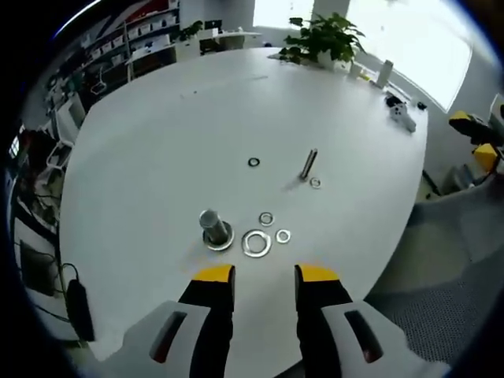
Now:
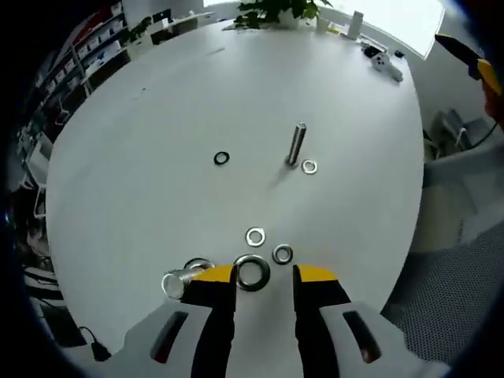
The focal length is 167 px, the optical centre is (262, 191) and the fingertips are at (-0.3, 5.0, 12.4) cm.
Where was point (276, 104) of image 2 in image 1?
[301, 132]
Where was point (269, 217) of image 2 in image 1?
[279, 210]
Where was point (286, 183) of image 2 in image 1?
[296, 191]
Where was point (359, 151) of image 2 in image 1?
[358, 180]
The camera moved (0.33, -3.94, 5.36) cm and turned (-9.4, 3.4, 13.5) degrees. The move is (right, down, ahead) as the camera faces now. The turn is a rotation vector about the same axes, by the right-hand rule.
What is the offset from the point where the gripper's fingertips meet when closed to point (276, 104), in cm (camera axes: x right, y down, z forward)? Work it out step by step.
Match in image 1: (301, 132)
Lens distortion: too large to triangulate
Depth ≈ 22.7 cm
Right of the camera ≈ 2.1 cm
Down from the camera ≈ -13.2 cm
From the fingertips = (right, down, depth) - fingertips = (2.1, -13.2, 22.7) - (-0.3, 5.0, 12.4) = (2.4, -18.2, 10.3) cm
Between the fingers? no
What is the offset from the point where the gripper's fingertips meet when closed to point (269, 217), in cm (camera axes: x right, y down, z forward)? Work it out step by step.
Match in image 1: (279, 210)
Lens distortion: small
Without the rotation = (279, 210) rotated by (9.4, -3.4, -13.5) degrees = (270, 179)
Disparity in y = 179 - 217 = -38 px
Pixels from centre = 179 - 191 = -12 px
Depth = (focal length * move down - pixels from centre * move ahead) / disparity = (167 * (-3.94) - (-12) * 5.36) / (-38) = (-657.98 - (-64.32)) / (-38) = -593.66 / (-38) = 15.6 cm
Right of the camera = (x - centre x) * depth / focal length = (269 - 262) * 15.6 / 167 = 0.7 cm
Down from the camera = (y - centre y) * depth / focal length = (217 - 191) * 15.6 / 167 = 2.4 cm
From the fingertips = (right, down, depth) - fingertips = (0.7, 2.4, 15.6) - (-0.3, 5.0, 12.4) = (1.0, -2.6, 3.2) cm
Between the fingers? no
